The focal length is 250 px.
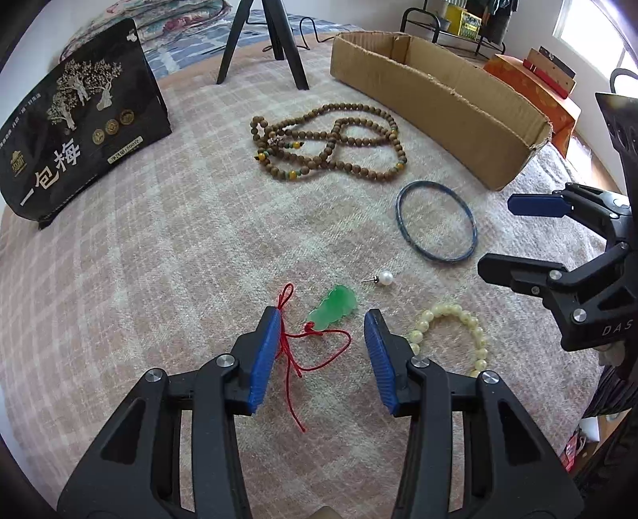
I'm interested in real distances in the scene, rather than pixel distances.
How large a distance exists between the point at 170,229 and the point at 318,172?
4.69 inches

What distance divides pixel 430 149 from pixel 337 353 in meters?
0.195

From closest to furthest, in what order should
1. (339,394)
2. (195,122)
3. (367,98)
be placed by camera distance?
1. (339,394)
2. (195,122)
3. (367,98)

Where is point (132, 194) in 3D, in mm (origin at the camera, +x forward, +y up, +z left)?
(170, 52, 169)

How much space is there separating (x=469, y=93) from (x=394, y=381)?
38.5cm

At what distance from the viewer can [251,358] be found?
7.9cm

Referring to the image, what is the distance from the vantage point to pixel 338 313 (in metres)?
0.133

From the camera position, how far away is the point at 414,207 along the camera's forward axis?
0.558 ft

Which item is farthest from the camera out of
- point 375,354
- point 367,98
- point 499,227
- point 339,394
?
point 367,98

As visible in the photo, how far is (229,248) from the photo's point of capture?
5.92 inches

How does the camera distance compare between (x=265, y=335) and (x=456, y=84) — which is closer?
(x=265, y=335)

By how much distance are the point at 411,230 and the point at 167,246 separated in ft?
0.560

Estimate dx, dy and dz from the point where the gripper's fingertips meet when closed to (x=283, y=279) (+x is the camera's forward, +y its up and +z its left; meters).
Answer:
(0.012, 0.018, 0.021)

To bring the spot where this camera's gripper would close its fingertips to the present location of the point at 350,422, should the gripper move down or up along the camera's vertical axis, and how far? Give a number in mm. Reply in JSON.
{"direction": "down", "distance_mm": 57}

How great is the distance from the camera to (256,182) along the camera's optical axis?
0.176 metres

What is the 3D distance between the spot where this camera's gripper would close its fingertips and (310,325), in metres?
0.007

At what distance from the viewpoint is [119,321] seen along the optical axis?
122mm

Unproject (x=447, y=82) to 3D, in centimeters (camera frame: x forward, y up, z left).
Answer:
(27.0, 25.8, -19.6)

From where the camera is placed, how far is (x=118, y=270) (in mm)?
138

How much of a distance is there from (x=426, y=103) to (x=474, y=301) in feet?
0.579

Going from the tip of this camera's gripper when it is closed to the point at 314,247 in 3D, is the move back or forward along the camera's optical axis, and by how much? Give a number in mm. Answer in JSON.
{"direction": "forward", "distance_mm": 22}

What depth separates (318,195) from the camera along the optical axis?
170mm

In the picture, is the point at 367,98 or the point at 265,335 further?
the point at 367,98

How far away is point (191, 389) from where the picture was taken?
0.212ft

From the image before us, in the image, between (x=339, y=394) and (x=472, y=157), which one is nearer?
(x=339, y=394)

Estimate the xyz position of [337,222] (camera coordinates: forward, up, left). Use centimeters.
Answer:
(16.1, 1.9, -1.2)

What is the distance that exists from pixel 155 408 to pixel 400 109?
0.290m
